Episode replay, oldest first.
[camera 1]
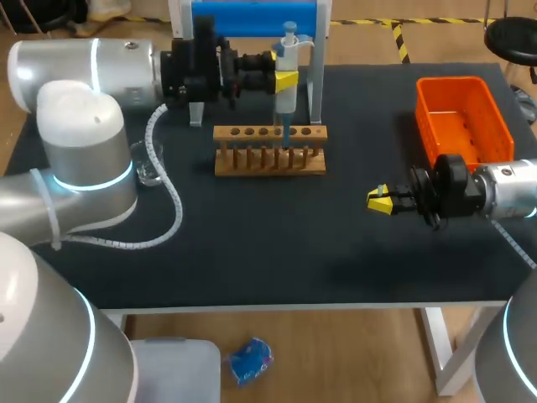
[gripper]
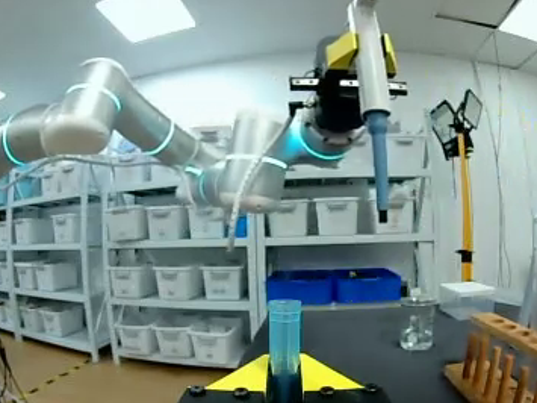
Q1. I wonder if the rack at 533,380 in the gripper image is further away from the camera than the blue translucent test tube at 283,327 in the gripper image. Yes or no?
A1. Yes.

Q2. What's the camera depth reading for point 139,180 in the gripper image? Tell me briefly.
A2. Close to 226 cm.

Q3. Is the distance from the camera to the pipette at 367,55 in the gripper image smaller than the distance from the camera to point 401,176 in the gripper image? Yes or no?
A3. Yes.

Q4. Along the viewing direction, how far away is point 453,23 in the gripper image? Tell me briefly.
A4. Its depth is about 201 cm.

